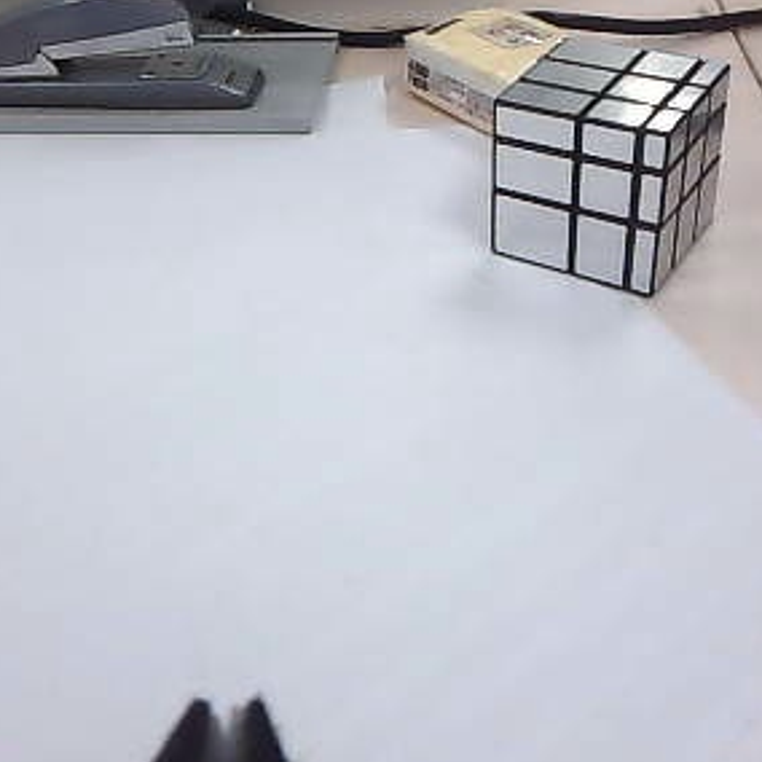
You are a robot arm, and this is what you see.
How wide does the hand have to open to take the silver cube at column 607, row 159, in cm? 7.6
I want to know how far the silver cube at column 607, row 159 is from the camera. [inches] 14.5
